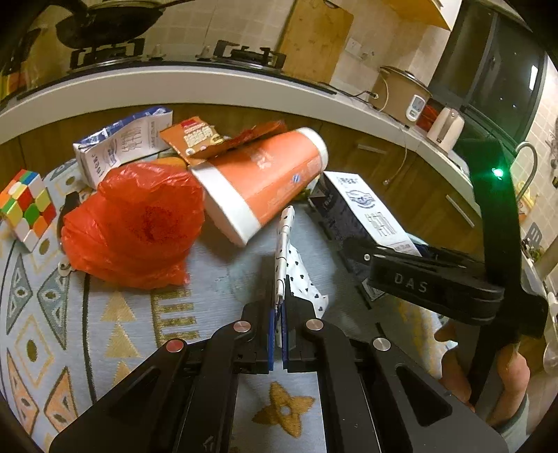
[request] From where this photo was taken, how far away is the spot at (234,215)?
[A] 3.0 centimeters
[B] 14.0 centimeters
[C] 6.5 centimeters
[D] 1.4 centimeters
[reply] B
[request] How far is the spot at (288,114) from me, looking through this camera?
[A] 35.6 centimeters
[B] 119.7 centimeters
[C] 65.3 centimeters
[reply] A
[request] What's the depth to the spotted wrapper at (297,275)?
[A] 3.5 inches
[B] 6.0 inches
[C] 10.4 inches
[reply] B
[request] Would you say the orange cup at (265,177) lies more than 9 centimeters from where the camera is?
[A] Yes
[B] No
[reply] A
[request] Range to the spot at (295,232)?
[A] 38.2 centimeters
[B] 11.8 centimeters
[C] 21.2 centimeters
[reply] C
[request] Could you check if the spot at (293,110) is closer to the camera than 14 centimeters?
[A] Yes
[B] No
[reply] B
